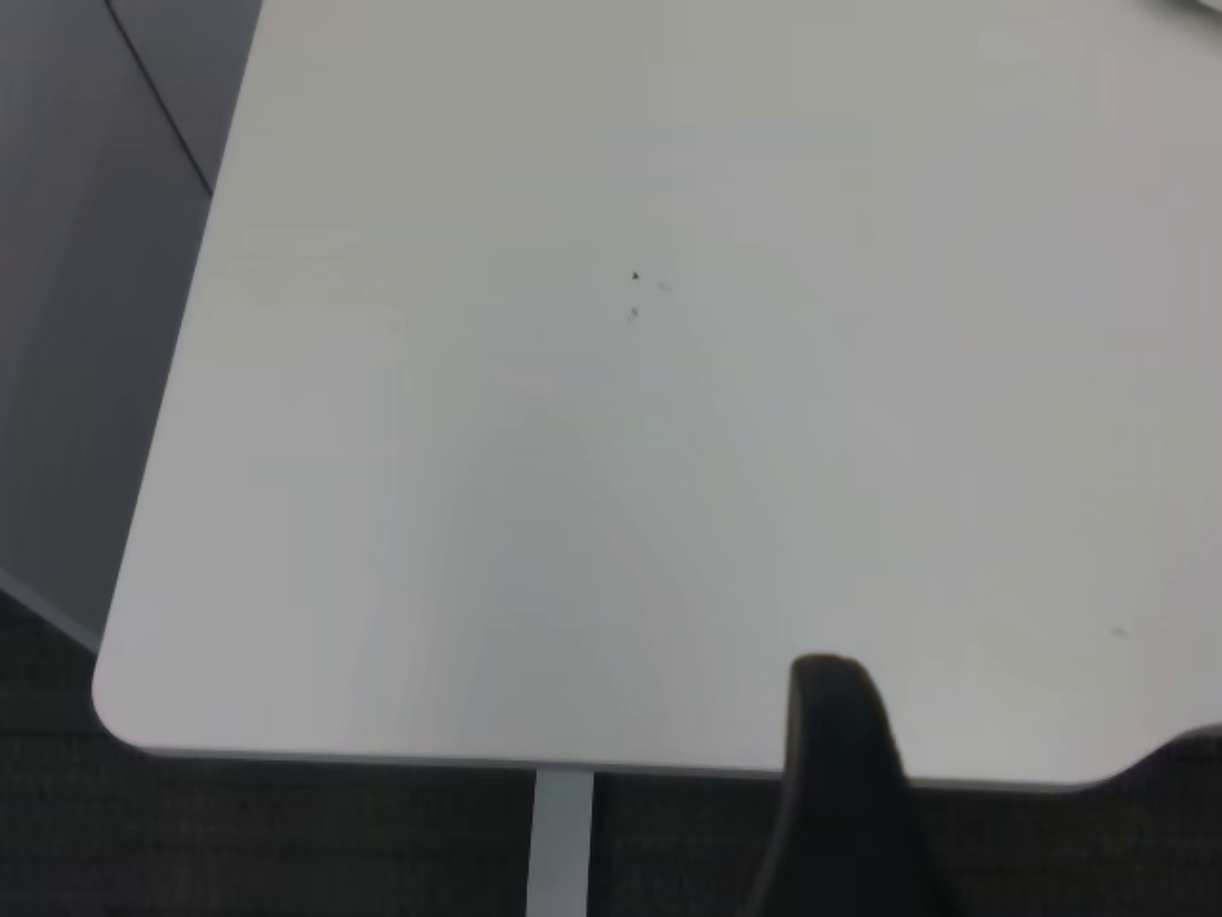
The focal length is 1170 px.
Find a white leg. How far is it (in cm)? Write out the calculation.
Location: (560, 839)
Opposite edges: (531, 842), (591, 845)
Apparent size = √((591 - 531)² + (845 - 842)²) = 60 px
Actual size ≈ 6.8 cm
Distance from the camera = focal length × actual size / apparent size = 1170 × 6.8 / 60 = 132.6 cm
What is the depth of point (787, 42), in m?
0.62
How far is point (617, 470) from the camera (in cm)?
52.0
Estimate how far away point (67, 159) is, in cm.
103.9
